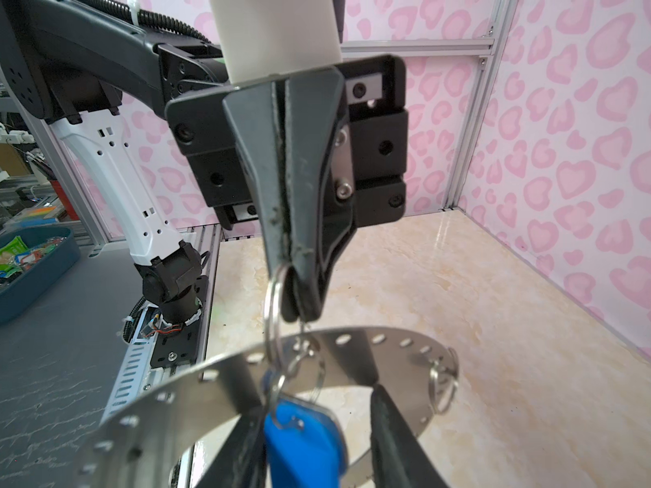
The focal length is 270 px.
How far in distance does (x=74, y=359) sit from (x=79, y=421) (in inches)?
4.60

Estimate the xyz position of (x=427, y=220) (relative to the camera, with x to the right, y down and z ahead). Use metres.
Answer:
(0.294, -0.064, 0.802)

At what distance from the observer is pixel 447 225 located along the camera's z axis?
0.781m

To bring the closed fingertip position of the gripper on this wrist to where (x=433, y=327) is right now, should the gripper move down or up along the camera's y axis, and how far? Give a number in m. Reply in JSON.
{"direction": "down", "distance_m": 0.093}

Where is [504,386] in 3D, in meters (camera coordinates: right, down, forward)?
(0.270, 0.203, 0.420)

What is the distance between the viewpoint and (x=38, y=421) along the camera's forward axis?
370 millimetres

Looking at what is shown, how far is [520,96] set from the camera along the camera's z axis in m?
0.657

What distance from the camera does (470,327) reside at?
505 mm

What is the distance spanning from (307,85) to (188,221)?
766 millimetres

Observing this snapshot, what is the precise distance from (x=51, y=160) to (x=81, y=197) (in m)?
0.088

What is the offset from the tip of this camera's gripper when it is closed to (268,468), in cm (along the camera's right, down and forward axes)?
(-1.3, 1.0, -1.6)

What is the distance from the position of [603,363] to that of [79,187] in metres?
1.092

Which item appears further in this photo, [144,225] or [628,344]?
[628,344]

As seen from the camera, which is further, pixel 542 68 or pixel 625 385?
pixel 542 68

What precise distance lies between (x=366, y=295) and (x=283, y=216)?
1.699 ft

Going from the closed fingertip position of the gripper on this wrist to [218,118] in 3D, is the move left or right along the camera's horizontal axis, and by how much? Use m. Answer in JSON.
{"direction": "left", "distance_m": 0.040}

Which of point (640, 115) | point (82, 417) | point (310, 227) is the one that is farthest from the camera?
point (640, 115)

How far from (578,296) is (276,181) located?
0.744 meters

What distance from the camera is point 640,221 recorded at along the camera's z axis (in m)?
0.473

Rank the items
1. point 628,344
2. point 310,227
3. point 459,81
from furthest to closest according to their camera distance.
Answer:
point 459,81, point 628,344, point 310,227

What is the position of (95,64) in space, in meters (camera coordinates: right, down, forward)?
(-0.207, -0.151, 0.242)

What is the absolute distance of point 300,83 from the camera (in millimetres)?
98

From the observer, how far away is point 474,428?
375 millimetres

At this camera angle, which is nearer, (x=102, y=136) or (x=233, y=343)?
(x=102, y=136)

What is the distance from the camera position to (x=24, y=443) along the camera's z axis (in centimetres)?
35.0

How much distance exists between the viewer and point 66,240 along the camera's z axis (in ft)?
1.993

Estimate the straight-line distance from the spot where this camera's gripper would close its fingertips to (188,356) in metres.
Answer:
0.433
